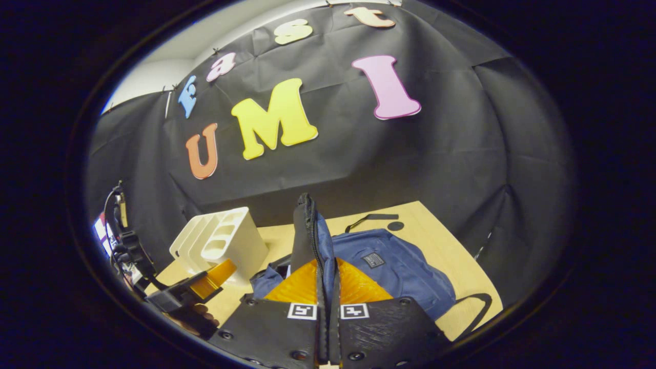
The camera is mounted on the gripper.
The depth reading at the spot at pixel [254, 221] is 74.4 cm.
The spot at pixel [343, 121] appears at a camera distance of 50.8 cm.
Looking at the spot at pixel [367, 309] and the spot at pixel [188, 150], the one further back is the spot at pixel [188, 150].
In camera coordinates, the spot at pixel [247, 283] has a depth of 36.0 cm.
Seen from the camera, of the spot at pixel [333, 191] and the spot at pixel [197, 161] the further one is the spot at pixel [197, 161].
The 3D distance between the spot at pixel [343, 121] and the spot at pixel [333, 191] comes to 28.6 cm.
